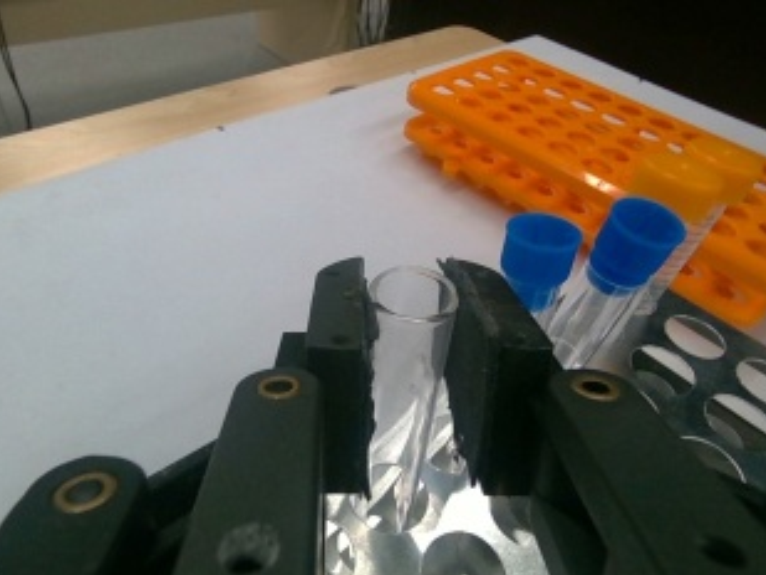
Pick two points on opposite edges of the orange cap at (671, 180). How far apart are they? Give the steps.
Actual size ≈ 2.0 cm
Opposite edges: (640, 164), (714, 203)
Apparent size = √((714 − 640)² + (203 − 164)²) = 84 px
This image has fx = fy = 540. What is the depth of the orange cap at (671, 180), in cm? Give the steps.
Distance from the camera = focal length × actual size ÷ apparent size = 540 × 2.0 ÷ 84 = 12.9 cm
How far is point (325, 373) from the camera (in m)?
0.082
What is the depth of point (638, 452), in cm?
6.1
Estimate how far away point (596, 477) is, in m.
0.060
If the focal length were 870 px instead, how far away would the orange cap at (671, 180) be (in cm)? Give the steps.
Distance from the camera = focal length × actual size ÷ apparent size = 870 × 2.0 ÷ 84 = 20.7 cm
